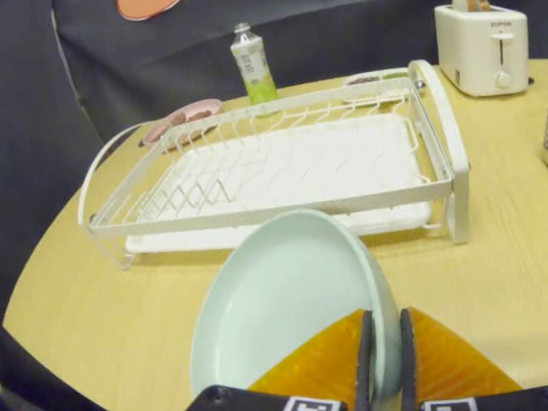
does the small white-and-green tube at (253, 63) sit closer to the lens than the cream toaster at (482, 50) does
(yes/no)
No
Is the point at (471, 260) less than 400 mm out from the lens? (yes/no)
Yes
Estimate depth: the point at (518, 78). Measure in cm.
Roughly 35.6 cm.
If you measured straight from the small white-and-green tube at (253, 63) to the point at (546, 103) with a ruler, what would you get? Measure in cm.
It's about 53.5 cm.
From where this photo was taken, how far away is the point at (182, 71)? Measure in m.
Depth: 0.851 m.
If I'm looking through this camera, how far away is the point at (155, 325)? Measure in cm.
Maybe 29.2 cm.
